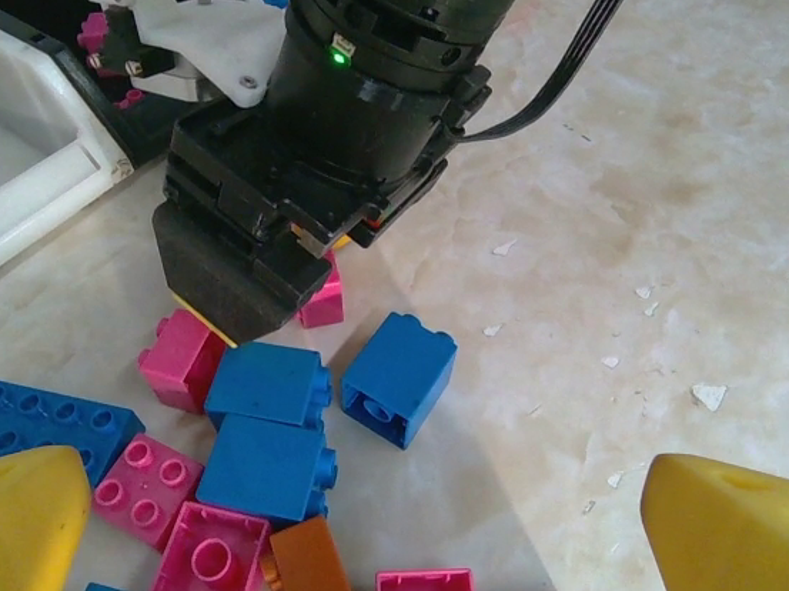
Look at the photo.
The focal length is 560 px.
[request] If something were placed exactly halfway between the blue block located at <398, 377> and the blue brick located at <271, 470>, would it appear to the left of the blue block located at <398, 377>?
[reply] yes
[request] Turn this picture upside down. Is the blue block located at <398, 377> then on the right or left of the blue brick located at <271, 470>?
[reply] left
